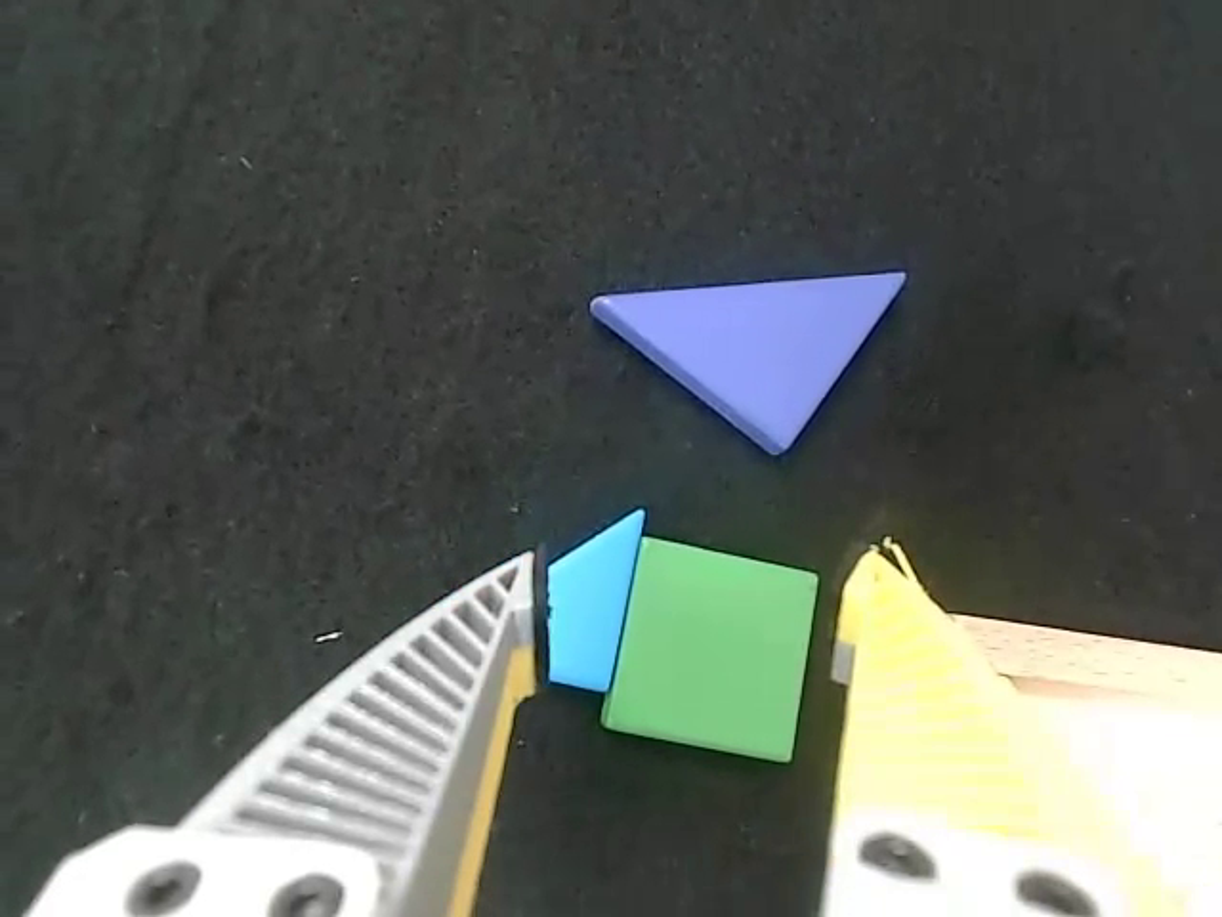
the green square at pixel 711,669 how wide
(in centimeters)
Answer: 3.4 cm
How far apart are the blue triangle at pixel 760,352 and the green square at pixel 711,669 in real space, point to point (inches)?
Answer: 2.4 in
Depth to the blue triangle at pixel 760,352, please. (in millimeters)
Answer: 169 mm
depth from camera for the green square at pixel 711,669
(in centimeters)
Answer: 15.6 cm
